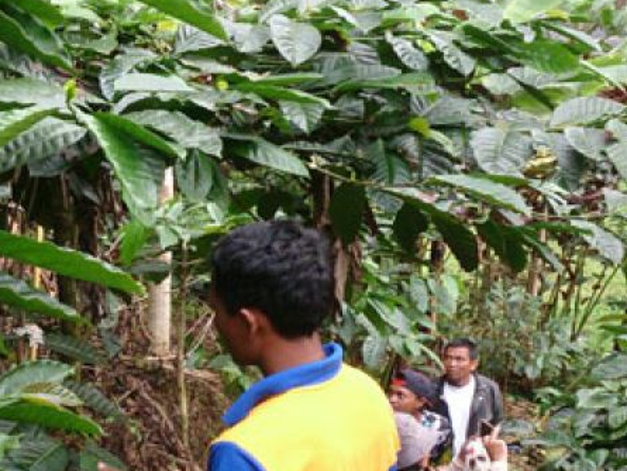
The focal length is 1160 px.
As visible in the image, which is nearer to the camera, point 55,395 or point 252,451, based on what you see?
point 55,395

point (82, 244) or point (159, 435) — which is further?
point (159, 435)

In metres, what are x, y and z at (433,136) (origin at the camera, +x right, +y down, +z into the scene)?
(0.23, -0.19, 2.26)

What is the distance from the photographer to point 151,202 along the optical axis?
1.66 meters

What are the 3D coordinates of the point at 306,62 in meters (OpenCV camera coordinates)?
(-0.01, -0.32, 2.22)

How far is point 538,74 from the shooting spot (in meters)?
2.35

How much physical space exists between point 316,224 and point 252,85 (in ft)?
2.54

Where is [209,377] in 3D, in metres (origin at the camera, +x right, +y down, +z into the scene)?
(-0.42, 0.57, 4.65)

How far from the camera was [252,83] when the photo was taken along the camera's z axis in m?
1.88

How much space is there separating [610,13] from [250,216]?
342 cm

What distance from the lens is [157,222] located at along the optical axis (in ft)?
9.45

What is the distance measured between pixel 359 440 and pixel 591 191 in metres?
1.60

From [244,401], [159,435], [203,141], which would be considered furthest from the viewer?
[159,435]

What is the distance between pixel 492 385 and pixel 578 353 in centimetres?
327

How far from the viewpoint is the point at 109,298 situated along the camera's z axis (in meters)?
2.84

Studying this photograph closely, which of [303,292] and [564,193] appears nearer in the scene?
[303,292]

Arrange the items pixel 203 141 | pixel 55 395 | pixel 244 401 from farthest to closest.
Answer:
pixel 244 401, pixel 203 141, pixel 55 395

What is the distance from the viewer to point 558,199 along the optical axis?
2710 millimetres

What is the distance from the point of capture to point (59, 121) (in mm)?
1726

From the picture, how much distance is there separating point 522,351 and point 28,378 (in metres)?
7.94

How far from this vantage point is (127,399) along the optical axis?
12.8ft

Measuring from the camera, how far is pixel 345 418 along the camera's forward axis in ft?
6.83

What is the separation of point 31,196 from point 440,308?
4188mm
